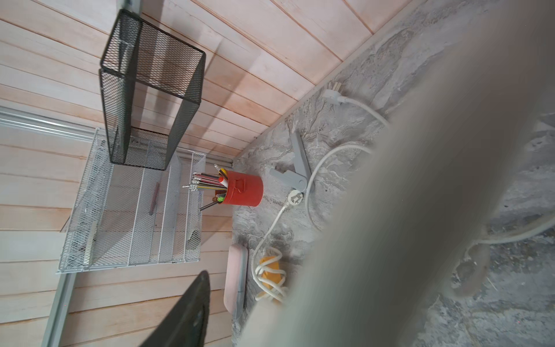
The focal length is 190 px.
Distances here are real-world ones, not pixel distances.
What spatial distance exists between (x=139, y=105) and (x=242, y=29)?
358 millimetres

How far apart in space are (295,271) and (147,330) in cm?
47.5

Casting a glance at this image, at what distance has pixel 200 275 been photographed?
3.46 inches

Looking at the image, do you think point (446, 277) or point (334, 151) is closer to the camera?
point (446, 277)

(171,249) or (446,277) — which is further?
(171,249)

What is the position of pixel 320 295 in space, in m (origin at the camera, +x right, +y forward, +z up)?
(0.025, 0.090, -0.054)

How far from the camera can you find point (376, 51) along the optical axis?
347 millimetres

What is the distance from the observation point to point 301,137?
48.0 centimetres

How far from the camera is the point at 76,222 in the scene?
1.468 feet

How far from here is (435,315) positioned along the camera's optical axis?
23.3 cm

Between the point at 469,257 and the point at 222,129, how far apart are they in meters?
0.60

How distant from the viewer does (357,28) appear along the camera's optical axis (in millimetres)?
370

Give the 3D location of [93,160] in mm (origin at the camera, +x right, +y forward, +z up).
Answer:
(-469, 526, 26)

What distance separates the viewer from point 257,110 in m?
0.56

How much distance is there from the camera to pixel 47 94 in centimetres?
47.9

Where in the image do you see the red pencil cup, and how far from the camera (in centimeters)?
(244,190), 54.6 centimeters

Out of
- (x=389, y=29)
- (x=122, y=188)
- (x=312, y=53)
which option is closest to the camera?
(x=389, y=29)

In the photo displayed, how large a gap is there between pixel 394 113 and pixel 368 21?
18.3 centimetres
